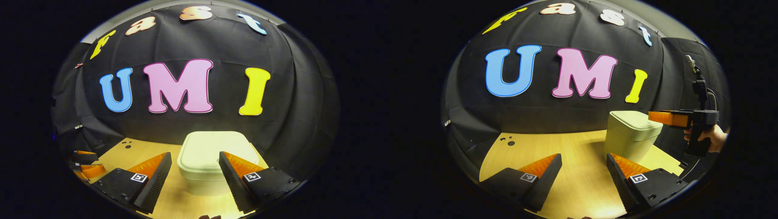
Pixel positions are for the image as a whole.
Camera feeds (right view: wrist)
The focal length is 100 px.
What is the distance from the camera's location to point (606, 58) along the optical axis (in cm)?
48.1

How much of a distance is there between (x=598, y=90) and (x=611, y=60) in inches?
9.33

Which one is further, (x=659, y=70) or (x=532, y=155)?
(x=659, y=70)

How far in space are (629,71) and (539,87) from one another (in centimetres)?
58.3

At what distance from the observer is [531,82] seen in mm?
415

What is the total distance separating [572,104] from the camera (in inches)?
21.93

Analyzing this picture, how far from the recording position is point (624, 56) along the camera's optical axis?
510 mm

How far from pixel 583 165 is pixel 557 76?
519 millimetres

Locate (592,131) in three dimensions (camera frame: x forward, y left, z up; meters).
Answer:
(0.732, -0.069, -0.169)

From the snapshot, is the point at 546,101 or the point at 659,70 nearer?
the point at 546,101

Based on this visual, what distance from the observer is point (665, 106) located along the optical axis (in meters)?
0.715

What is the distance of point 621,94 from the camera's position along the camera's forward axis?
63.2cm

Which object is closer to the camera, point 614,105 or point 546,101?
point 546,101

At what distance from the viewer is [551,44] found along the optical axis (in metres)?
0.355

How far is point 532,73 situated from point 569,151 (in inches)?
20.11

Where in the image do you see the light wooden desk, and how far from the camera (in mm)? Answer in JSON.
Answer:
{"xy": [577, 170], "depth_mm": 373}

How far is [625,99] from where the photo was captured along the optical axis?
26.09 inches

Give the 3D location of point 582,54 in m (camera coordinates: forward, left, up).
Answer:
(0.434, 0.004, 0.345)
